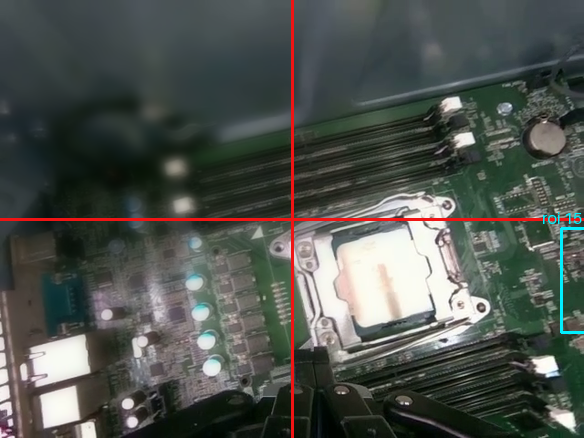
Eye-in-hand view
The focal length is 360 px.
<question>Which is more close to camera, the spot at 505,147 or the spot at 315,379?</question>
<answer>the spot at 315,379</answer>
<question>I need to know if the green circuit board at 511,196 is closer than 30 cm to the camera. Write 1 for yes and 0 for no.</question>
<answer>1</answer>
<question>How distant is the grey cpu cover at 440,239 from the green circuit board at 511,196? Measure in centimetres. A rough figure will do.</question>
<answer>5 cm</answer>
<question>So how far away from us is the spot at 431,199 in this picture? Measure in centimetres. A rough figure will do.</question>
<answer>19 cm</answer>
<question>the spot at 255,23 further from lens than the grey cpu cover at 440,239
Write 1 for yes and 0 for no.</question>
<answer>0</answer>
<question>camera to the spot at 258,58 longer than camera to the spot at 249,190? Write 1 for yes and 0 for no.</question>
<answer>0</answer>
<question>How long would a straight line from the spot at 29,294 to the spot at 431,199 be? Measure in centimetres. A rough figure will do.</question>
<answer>20 cm</answer>
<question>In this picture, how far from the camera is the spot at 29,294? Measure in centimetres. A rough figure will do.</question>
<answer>16 cm</answer>
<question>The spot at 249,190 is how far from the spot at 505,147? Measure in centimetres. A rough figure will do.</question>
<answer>15 cm</answer>
